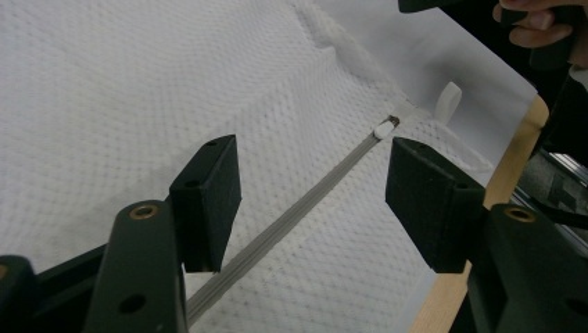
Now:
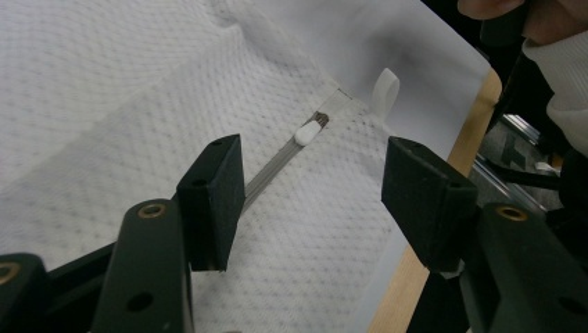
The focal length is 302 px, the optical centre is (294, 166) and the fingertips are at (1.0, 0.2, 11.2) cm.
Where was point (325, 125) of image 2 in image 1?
[398, 125]
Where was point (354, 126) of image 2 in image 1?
[421, 127]
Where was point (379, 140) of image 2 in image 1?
[441, 140]
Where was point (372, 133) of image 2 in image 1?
[435, 134]
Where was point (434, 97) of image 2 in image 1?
[486, 114]
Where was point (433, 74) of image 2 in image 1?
[484, 96]
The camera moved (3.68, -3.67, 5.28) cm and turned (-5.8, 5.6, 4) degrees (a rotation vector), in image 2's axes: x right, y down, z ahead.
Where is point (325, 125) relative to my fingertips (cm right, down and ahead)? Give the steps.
Match in image 1: (398, 125)
Lens distortion: small
Without the rotation = (398, 125) rotated by (5.8, -5.6, -4) degrees = (364, 89)
Disparity in x = 364 - 325 = 39 px
Pixels from centre = 364 - 294 = 70 px
Depth = (focal length * move right - pixels from centre * move ahead) / disparity = (302 * 3.68 - 70 * 5.28) / 39 = (1111.36 - 369.6) / 39 = 741.76 / 39 = 19.0 cm
Right of the camera = (x - centre x) * depth / focal length = (325 - 294) * 19.0 / 302 = 2.0 cm
Down from the camera = (y - centre y) * depth / focal length = (125 - 166) * 19.0 / 302 = -2.6 cm
From the fingertips = (right, down, depth) - fingertips = (2.0, -2.6, 19.0) - (1.0, 0.2, 11.2) = (1.0, -2.8, 7.8) cm
If I closed now, would that point be between the fingertips? no
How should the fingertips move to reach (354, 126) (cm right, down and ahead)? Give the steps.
Match in image 1: (421, 127)
Lens distortion: small
Without the rotation = (421, 127) rotated by (5.8, -5.6, -4) degrees = (386, 90)
Disparity in y = 90 - 126 = -36 px
Pixels from centre = 90 - 166 = -76 px
Depth = (focal length * move down - pixels from centre * move ahead) / disparity = (302 * (-3.67) - (-76) * 5.28) / (-36) = (-1108.34 - (-401.28)) / (-36) = -707.06 / (-36) = 19.6 cm
Right of the camera = (x - centre x) * depth / focal length = (354 - 294) * 19.6 / 302 = 3.9 cm
Down from the camera = (y - centre y) * depth / focal length = (126 - 166) * 19.6 / 302 = -2.6 cm
From the fingertips = (right, down, depth) - fingertips = (3.9, -2.6, 19.6) - (1.0, 0.2, 11.2) = (2.9, -2.8, 8.4) cm
If I closed now, would that point be between the fingertips? no
